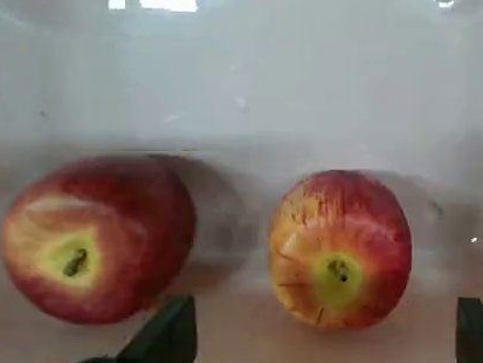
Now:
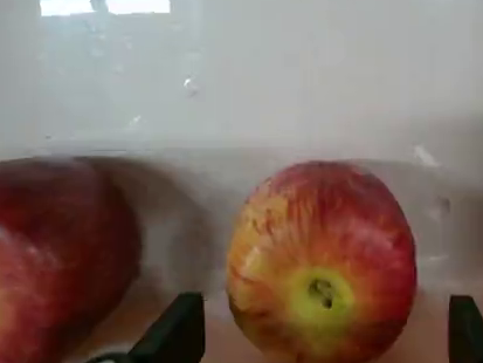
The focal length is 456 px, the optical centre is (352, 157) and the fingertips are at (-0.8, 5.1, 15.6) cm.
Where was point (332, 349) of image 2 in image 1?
[344, 314]
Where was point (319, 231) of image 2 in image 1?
[340, 225]
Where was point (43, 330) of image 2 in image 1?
[133, 283]
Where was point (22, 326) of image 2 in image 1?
[119, 279]
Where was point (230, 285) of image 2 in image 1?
[272, 260]
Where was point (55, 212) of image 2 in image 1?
[145, 198]
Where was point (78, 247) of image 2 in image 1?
[161, 225]
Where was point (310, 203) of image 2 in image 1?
[335, 203]
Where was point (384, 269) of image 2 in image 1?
[386, 256]
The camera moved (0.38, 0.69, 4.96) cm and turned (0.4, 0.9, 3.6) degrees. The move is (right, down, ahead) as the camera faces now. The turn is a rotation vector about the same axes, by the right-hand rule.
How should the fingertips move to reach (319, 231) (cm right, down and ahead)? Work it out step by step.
Match in image 1: (340, 225)
Lens distortion: small
Corrected for the turn = (340, 225) rotated by (-0.4, -0.9, -3.6) degrees = (337, 229)
Shift in x = 337 - 319 = 18 px
Pixels from centre = 337 - 352 = -15 px
Depth = (focal length · move right - pixels from centre · move ahead) / shift = (456 · 0.38 - (-15) · 4.96) / 18 = (173.28 - (-74.4)) / 18 = 247.68 / 18 = 13.8 cm
Right of the camera = (x - centre x) · depth / focal length = (319 - 352) · 13.8 / 456 = -1.0 cm
Down from the camera = (y - centre y) · depth / focal length = (231 - 157) · 13.8 / 456 = 2.2 cm
From the fingertips = (right, down, depth) - fingertips = (-1.0, 2.2, 13.8) - (-0.8, 5.1, 15.6) = (-0.2, -2.9, -1.8) cm
Is that point where the fingertips would close? no
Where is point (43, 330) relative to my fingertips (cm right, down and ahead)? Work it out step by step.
Match in image 1: (133, 283)
Lens distortion: small
Corrected for the turn = (133, 283) rotated by (-0.4, -0.9, -3.6) degrees = (132, 301)
Shift in x = 132 - 43 = 89 px
Pixels from centre = 132 - 352 = -220 px
Depth = (focal length · move right - pixels from centre · move ahead) / shift = (456 · 0.38 - (-220) · 4.96) / 89 = (173.28 - (-1091.2)) / 89 = 1264.48 / 89 = 14.2 cm
Right of the camera ≈ -9.8 cm
Down from the camera ≈ 5.5 cm
From the fingertips = (right, down, depth) - fingertips = (-9.8, 5.5, 14.2) - (-0.8, 5.1, 15.6) = (-9.0, 0.4, -1.4) cm
Is that point where the fingertips would close? no
